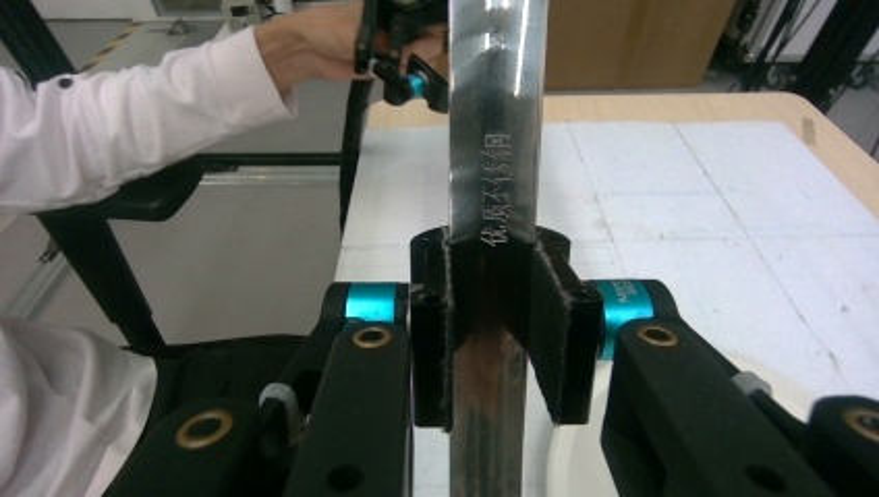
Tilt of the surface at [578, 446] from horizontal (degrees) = 2
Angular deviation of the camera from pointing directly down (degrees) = 44
